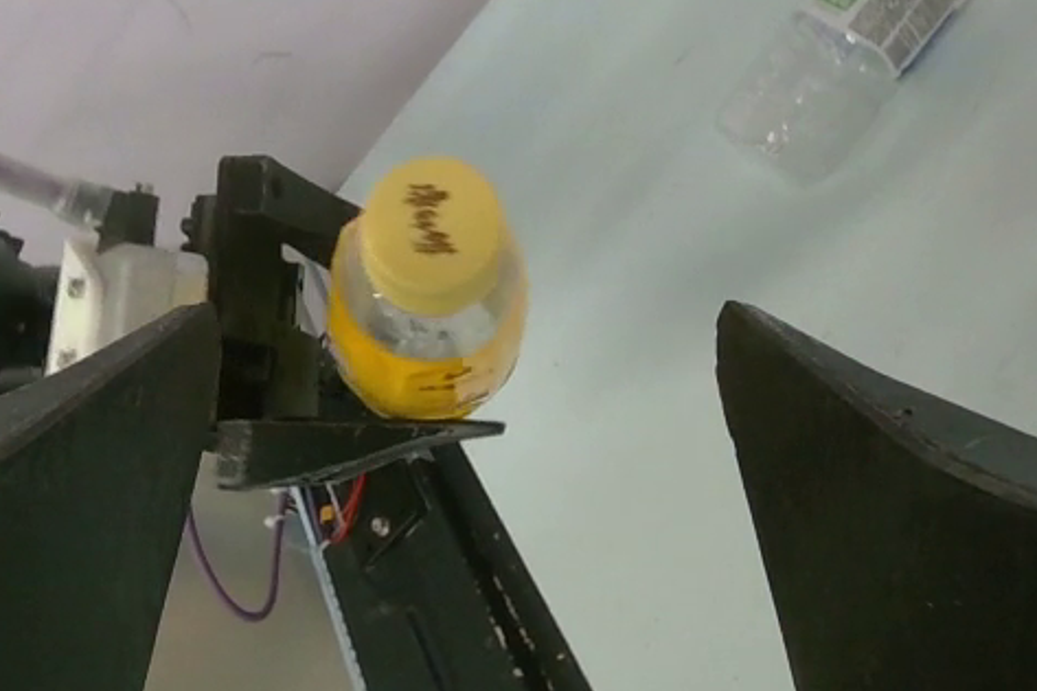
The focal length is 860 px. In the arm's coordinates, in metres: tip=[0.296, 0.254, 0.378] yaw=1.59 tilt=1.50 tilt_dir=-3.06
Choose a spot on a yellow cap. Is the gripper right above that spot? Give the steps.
Yellow cap: at (430, 218)
Where the gripper would land: (999, 604)
Gap right in the picture ≈ -0.013 m
Gap up in the picture ≈ 0.031 m
Picture right, in the arm's axes = (cos(yaw), sin(yaw)) = (cos(1.59), sin(1.59)) = (-0.019, 1.000)
Picture up, in the arm's axes = (-sin(yaw), cos(yaw)) = (-1.000, -0.019)
Move = gap right * picture right + gap up * picture up = -0.013 * (-0.019, 1.000) + 0.031 * (-1.000, -0.019) = (-0.031, -0.014) m
New position = tip + move = (0.296, 0.254) + (-0.031, -0.014) = (0.265, 0.240) m
Length of the move = sqrt((-0.031)^2 + (-0.014)^2) = 0.034 m
Lined up (within 0.02 m)? 0.034 >= 0.02, so no
